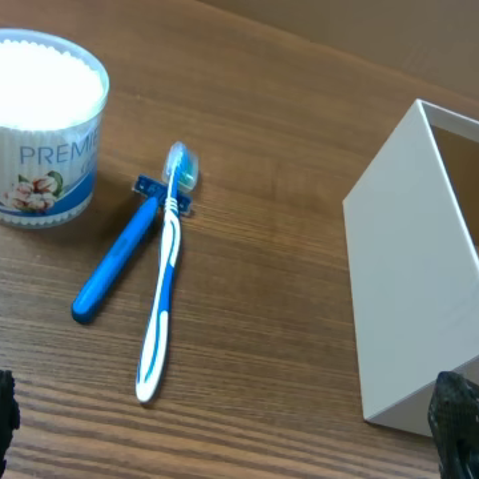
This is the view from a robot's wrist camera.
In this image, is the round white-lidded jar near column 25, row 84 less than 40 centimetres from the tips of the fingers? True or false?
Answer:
True.
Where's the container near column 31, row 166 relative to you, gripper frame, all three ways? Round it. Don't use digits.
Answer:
Ten centimetres to the left; one centimetre up; fourteen centimetres forward.
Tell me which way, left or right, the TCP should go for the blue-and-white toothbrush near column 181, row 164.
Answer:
Left.
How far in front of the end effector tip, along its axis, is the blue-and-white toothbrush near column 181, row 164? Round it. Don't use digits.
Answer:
Twenty-three centimetres.
